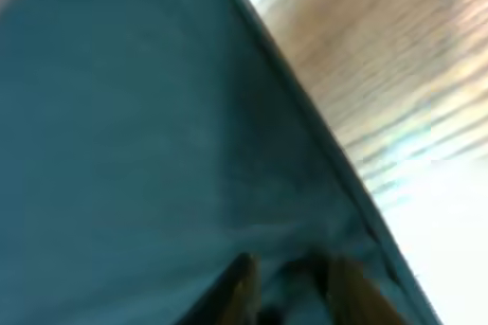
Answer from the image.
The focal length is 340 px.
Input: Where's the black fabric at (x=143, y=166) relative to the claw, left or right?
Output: left
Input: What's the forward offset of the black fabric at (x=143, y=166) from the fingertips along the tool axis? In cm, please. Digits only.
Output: 7.0
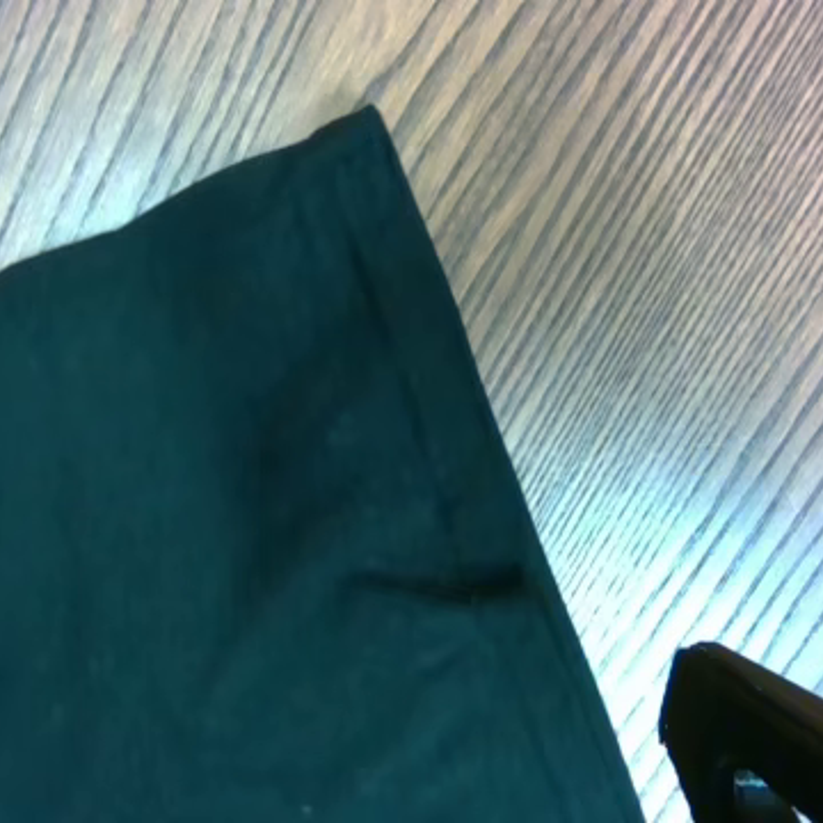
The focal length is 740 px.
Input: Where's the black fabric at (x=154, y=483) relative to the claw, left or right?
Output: left
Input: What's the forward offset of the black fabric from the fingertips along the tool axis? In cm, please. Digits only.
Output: 12.6
